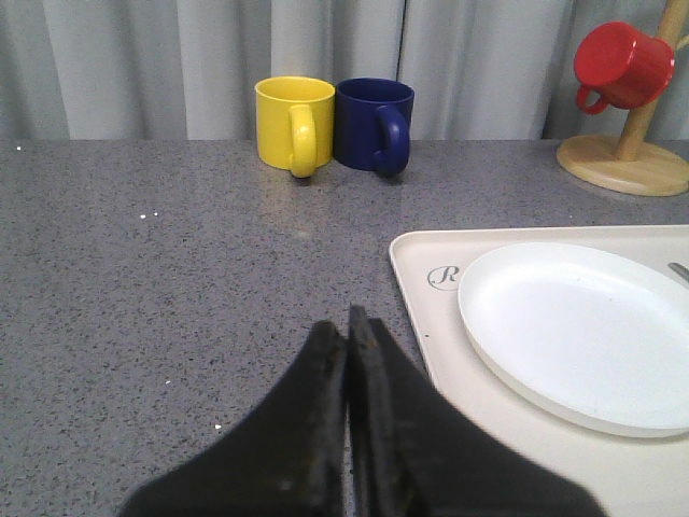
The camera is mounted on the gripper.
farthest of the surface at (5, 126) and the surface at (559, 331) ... The surface at (5, 126)
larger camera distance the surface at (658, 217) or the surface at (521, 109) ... The surface at (521, 109)
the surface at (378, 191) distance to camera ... 56 cm
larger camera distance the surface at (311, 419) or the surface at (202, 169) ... The surface at (202, 169)
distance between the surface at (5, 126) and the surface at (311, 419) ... 72 cm
